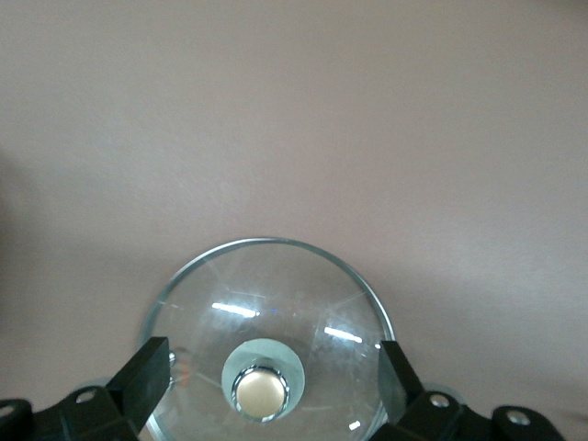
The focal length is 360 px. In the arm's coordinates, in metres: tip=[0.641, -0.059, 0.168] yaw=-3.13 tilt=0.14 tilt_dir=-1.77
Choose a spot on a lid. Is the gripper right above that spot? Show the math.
Lid: pixel (276, 295)
Going straight down, the gripper lands at: (281, 300)
Offset right in the image ≈ -0.005 m
Offset up in the image ≈ 0.005 m
Image right, in the arm's axes = (cos(yaw), sin(yaw)) = (cos(-3.13), sin(-3.13)) = (-1.000, -0.012)
Image up, in the arm's axes = (-sin(yaw), cos(yaw)) = (0.012, -1.000)
Move = offset right × image right + offset up × image up = -0.005 × (-1.000, -0.012) + 0.005 × (0.012, -1.000) = (0.005, -0.005) m
New position = tip + move = (0.641, -0.059) + (0.005, -0.005) = (0.646, -0.064) m
Length of the move = √(0.005² + (-0.005)²) = 0.007 m
Lined up (within 0.02 m)? 0.007 < 0.02, so yes
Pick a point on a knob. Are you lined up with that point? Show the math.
Knob: pixel (260, 390)
Going straight down, the gripper lands at: (281, 300)
Offset right in the image ≈ -0.016 m
Offset up in the image ≈ -0.060 m
Image right, in the arm's axes = (cos(yaw), sin(yaw)) = (cos(-3.13), sin(-3.13)) = (-1.000, -0.012)
Image up, in the arm's axes = (-sin(yaw), cos(yaw)) = (0.012, -1.000)
Move = offset right × image right + offset up × image up = -0.016 × (-1.000, -0.012) + (-0.060) × (0.012, -1.000) = (0.015, 0.060) m
New position = tip + move = (0.641, -0.059) + (0.015, 0.060) = (0.656, 0.001) m
Length of the move = √(0.015² + 0.060²) = 0.062 m
Lined up (within 0.02 m)? 0.062 ≥ 0.02, so no
